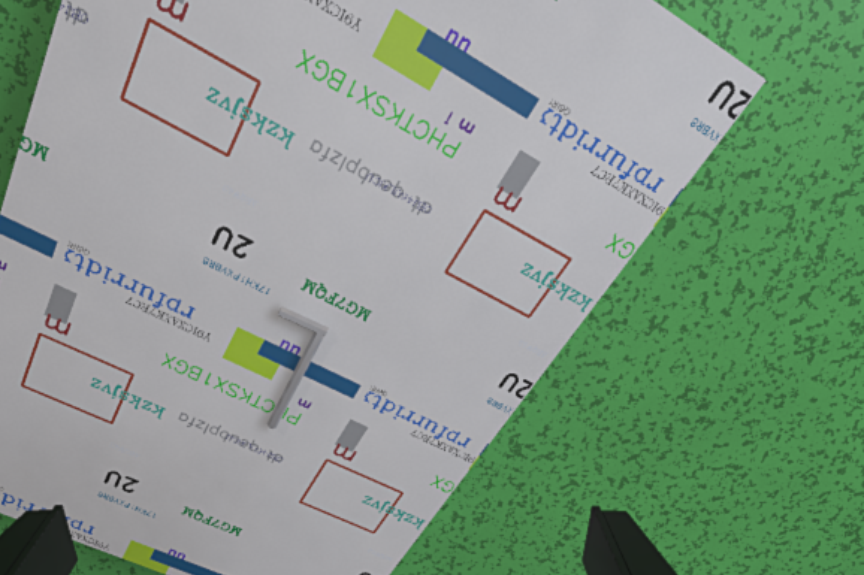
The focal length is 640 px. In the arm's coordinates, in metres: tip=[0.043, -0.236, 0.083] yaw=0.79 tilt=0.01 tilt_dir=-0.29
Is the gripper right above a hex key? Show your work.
Hex key: pixel (302, 363)
Where the gripper would land: (350, 332)
Offset right in the image ≈ -0.013 m
Offset up in the image ≈ -0.009 m
Image right, in the arm's axes = (cos(yaw), sin(yaw)) = (cos(0.79), sin(0.79)) = (0.704, 0.710)
Image up, in the arm's axes = (-sin(yaw), cos(yaw)) = (-0.710, 0.704)
Move = offset right × image right + offset up × image up = -0.013 × (0.704, 0.710) + (-0.009) × (-0.710, 0.704) = (-0.003, -0.016) m
Target = tip + move = (0.043, -0.236) + (-0.003, -0.016) = (0.040, -0.252) m
Length of the move = √((-0.003)² + (-0.016)²) = 0.016 m
Lined up (within 0.02 m)? 0.016 < 0.02, so yes
